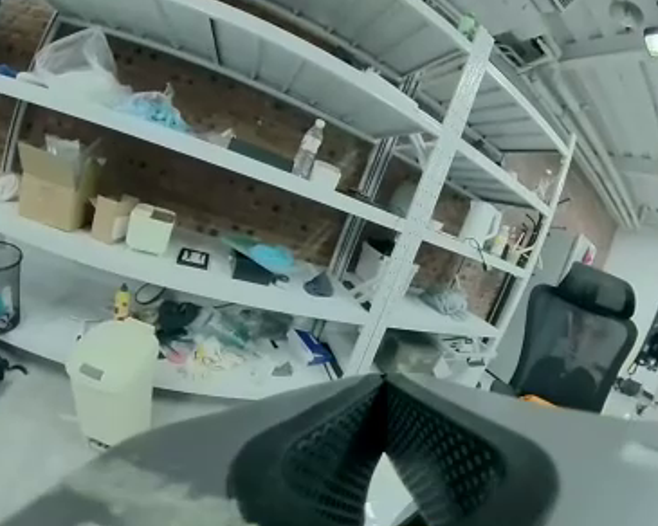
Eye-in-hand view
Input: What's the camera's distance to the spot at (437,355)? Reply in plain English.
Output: 1.33 meters.
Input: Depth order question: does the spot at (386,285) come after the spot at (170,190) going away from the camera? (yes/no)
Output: no
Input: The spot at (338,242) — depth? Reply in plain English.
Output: 1.59 meters from the camera.
